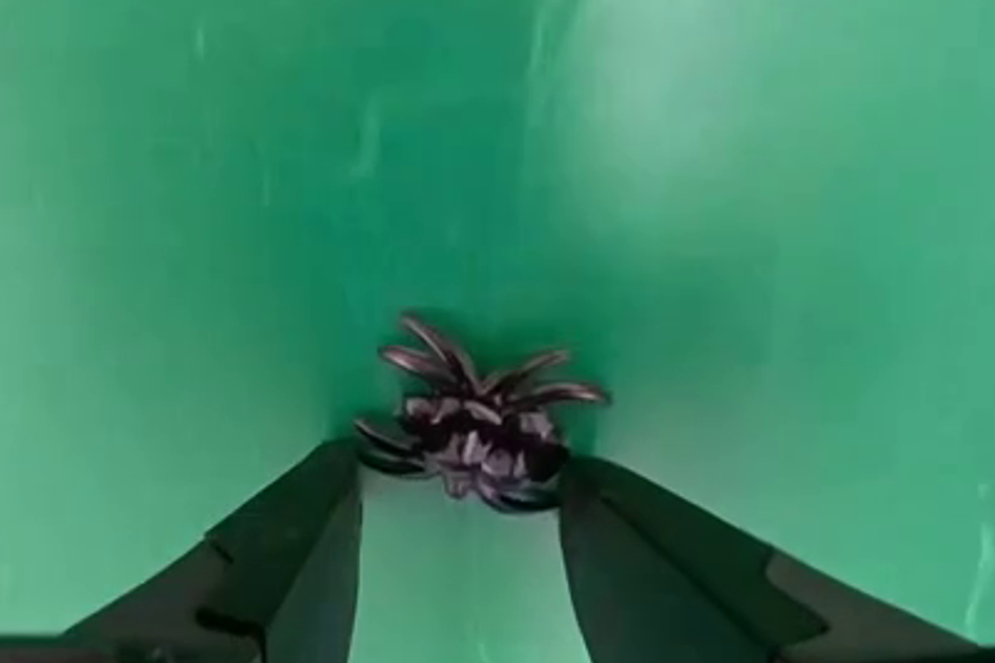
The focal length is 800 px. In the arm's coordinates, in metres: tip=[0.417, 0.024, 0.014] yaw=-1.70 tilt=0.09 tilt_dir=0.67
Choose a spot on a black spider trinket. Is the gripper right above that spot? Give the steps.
Black spider trinket: at (475, 428)
Spot straight below the gripper: (470, 473)
Error right in the picture ≈ 0.001 m
Error up in the picture ≈ 0.009 m
Picture right, in the arm's axes = (cos(yaw), sin(yaw)) = (cos(-1.70), sin(-1.70)) = (-0.129, -0.992)
Picture up, in the arm's axes = (-sin(yaw), cos(yaw)) = (0.992, -0.129)
Move = error right × picture right + error up × picture up = 0.001 × (-0.129, -0.992) + 0.009 × (0.992, -0.129) = (0.009, -0.002) m
Goal = tip + move = (0.417, 0.024) + (0.009, -0.002) = (0.426, 0.022) m
Distance to move = √(0.009² + (-0.002)²) = 0.009 m
Lined up (within 0.02 m)? 0.009 < 0.02, so yes
